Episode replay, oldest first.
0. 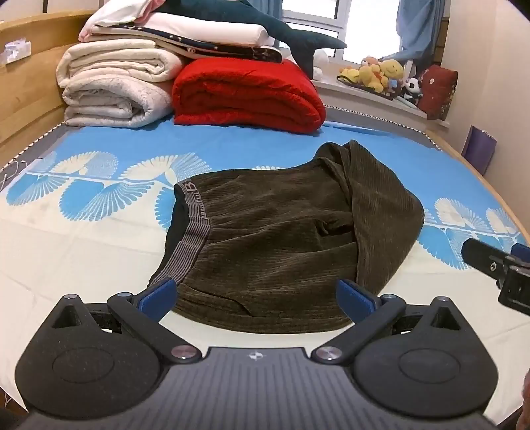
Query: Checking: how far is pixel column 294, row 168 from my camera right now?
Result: The camera depth at pixel column 294, row 168 is 23.7 inches.
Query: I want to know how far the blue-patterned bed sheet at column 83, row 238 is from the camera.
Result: The estimated depth of the blue-patterned bed sheet at column 83, row 238 from the camera is 16.2 inches.
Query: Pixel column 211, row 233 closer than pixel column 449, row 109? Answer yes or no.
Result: Yes
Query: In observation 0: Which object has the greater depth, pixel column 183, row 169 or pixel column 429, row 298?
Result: Comparing pixel column 429, row 298 and pixel column 183, row 169, the more distant object is pixel column 183, row 169.
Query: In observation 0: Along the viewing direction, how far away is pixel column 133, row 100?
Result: Looking through the camera, pixel column 133, row 100 is about 30.0 inches away.
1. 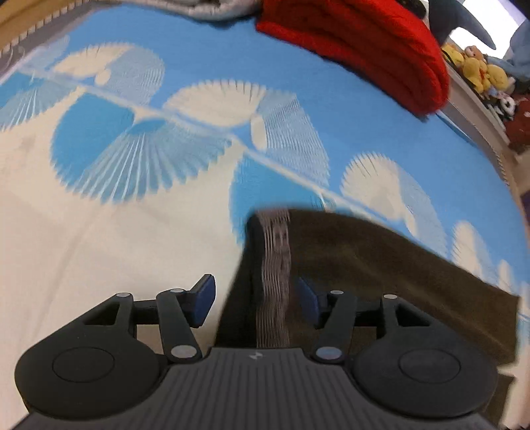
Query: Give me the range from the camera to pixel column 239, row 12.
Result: From where the picture was taken, pixel column 239, row 12 is about 17.5 inches away.
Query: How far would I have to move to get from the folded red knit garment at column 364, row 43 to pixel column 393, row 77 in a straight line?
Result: The segment joining the folded red knit garment at column 364, row 43 and pixel column 393, row 77 has a length of 5.1 inches.
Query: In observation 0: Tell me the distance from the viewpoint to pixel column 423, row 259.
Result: The distance between the lens and pixel column 423, row 259 is 18.1 inches.
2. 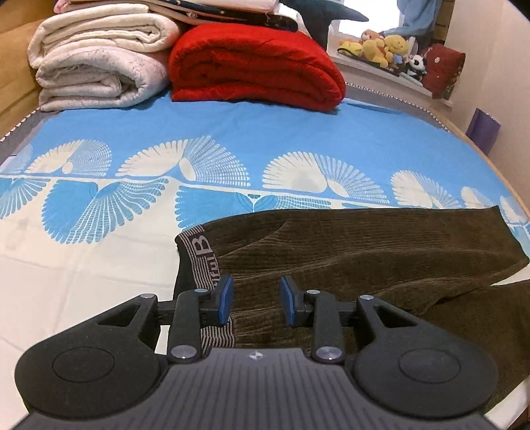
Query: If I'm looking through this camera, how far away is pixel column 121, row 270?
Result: Seen from the camera, pixel column 121, row 270 lies at a depth of 12.0 inches.
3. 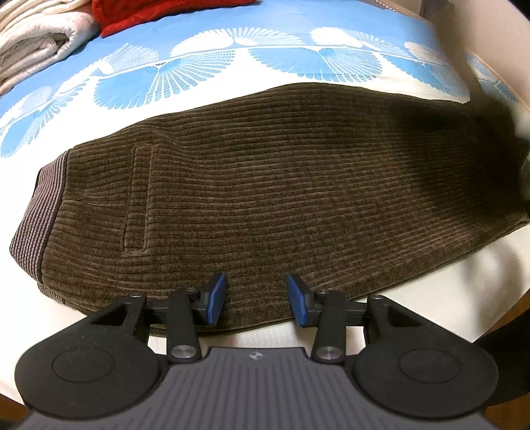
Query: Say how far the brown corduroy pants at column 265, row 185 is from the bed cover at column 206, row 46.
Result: A straight line from the brown corduroy pants at column 265, row 185 to the bed cover at column 206, row 46 would be 15.7 inches long.
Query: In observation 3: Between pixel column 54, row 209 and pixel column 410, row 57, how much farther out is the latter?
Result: With pixel column 54, row 209 set to zero depth, pixel column 410, row 57 sits at 10.6 inches.
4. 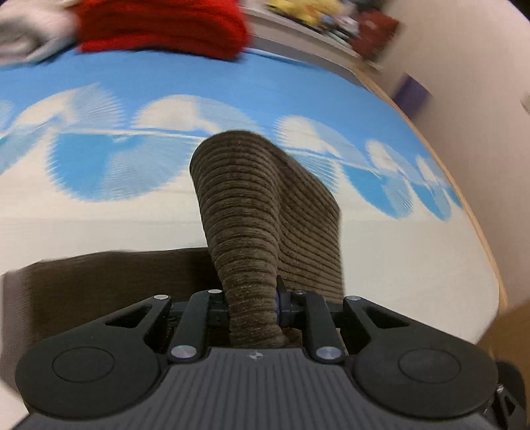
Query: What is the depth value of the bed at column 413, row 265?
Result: From the viewpoint of this photo, the bed at column 413, row 265 is 18.1 inches away.
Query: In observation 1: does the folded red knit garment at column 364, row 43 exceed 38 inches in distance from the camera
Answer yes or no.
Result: No
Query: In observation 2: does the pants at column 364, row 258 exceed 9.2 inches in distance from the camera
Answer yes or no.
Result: Yes
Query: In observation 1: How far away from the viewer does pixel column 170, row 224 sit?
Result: Pixel column 170, row 224 is at a depth of 10.1 inches.
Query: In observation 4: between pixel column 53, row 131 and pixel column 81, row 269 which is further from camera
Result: Of pixel column 53, row 131 and pixel column 81, row 269, the one with the larger depth is pixel column 53, row 131.
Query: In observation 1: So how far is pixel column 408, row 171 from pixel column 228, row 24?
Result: From pixel column 408, row 171 to pixel column 228, row 24 it is 22.1 inches.
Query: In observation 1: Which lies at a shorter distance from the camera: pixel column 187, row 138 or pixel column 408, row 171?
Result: Checking pixel column 187, row 138 against pixel column 408, row 171, the one with less depth is pixel column 187, row 138.
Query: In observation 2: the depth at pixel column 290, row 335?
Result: Pixel column 290, row 335 sits 9.7 inches from the camera.
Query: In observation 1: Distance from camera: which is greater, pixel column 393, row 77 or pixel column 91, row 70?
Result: From the camera's viewpoint, the farther of pixel column 393, row 77 and pixel column 91, row 70 is pixel column 393, row 77.
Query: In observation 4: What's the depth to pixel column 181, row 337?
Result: The distance between the camera and pixel column 181, row 337 comes out to 2.7 inches.
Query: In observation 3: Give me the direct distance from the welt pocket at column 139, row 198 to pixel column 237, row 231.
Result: The direct distance between the welt pocket at column 139, row 198 and pixel column 237, row 231 works out to 3.3 inches.
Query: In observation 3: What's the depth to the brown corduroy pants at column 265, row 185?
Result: The estimated depth of the brown corduroy pants at column 265, row 185 from the camera is 8.3 inches.
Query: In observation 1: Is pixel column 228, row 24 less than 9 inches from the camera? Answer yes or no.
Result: No
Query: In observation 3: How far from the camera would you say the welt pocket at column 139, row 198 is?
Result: The depth of the welt pocket at column 139, row 198 is 7.2 inches.
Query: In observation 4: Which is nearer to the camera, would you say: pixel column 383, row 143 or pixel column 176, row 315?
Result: Looking at pixel column 383, row 143 and pixel column 176, row 315, what sits nearer the lens is pixel column 176, row 315.
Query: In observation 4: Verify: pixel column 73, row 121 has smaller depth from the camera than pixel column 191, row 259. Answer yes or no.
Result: No
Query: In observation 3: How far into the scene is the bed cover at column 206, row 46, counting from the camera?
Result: The distance between the lens and the bed cover at column 206, row 46 is 15.9 inches.
